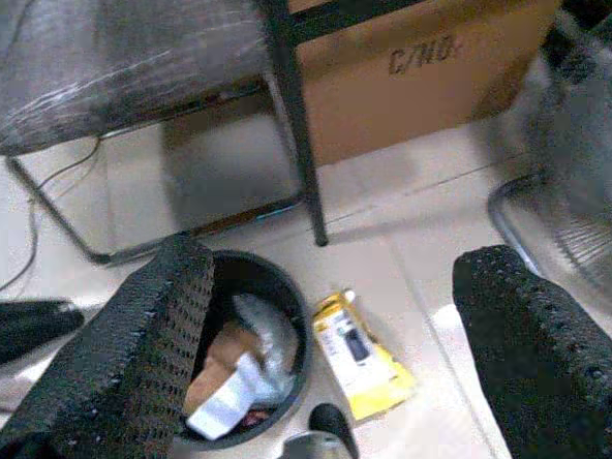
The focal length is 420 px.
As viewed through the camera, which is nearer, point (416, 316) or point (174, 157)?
point (416, 316)

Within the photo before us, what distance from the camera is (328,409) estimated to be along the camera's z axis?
721 mm

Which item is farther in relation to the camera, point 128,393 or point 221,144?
point 221,144

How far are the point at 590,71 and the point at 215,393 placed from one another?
695 mm

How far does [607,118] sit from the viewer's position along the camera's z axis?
557mm

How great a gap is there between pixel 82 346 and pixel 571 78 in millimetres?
729

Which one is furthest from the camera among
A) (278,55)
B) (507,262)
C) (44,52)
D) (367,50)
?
(367,50)

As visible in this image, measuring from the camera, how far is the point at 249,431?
1.646ft

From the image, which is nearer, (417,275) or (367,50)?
(367,50)

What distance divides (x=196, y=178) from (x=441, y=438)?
0.720 meters

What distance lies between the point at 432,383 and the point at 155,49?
0.681 metres

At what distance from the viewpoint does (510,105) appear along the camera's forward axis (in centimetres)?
94.4

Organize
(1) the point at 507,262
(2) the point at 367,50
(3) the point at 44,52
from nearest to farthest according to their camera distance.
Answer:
(1) the point at 507,262, (3) the point at 44,52, (2) the point at 367,50

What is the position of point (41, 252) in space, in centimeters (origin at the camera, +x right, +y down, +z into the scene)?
(-59.3, 5.2, 92.8)

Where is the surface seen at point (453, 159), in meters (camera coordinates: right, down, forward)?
(0.324, -0.155, 0.915)

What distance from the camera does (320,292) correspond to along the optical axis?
81.8cm

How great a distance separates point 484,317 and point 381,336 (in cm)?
70.9

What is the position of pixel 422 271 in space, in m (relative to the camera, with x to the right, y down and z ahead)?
(0.226, 0.081, 0.813)

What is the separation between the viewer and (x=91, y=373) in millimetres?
60

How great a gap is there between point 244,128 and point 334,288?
18.08 inches

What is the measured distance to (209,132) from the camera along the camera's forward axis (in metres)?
1.017

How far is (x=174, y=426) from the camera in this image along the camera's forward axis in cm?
7.9

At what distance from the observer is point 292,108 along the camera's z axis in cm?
53.1
